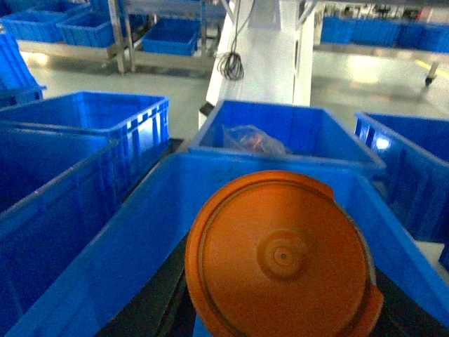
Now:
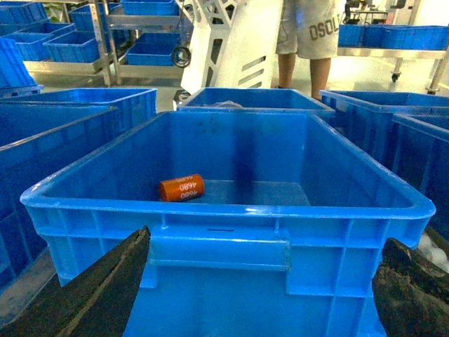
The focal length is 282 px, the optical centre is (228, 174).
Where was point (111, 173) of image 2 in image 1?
[88, 297]
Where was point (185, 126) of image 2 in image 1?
[198, 173]
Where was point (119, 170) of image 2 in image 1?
[101, 282]
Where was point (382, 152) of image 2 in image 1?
[436, 220]
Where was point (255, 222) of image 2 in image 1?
out of view
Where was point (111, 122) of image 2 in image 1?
[109, 160]
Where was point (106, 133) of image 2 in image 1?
[102, 175]
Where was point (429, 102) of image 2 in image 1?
out of view
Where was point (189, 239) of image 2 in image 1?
out of view
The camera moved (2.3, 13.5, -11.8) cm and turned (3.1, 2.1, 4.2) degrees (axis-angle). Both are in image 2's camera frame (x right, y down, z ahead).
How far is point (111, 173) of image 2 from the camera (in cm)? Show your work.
Same point in image 1: (88, 297)
Lens distortion: small
Corrected for the turn = (88, 297) rotated by (-3.1, -2.1, -4.2) degrees = (81, 329)
Shift in y = 329 - 173 = 156 px
Pixels from centre = 329 - 174 = 155 px
Depth = (focal length * move down - pixels from centre * move ahead) / shift = (282 * 13.5 - 155 * (-11.8)) / 156 = (3807 - (-1829)) / 156 = 5636 / 156 = 36.1 cm
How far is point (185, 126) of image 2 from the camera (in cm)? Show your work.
Same point in image 1: (198, 173)
Lens distortion: small
Corrected for the turn = (198, 173) rotated by (-3.1, -2.1, -4.2) degrees = (188, 191)
Shift in y = 191 - 126 = 65 px
Pixels from centre = 191 - 174 = 17 px
Depth = (focal length * move down - pixels from centre * move ahead) / shift = (282 * 13.5 - 17 * (-11.8)) / 65 = (3807 - (-200.6)) / 65 = 4007.6 / 65 = 61.7 cm
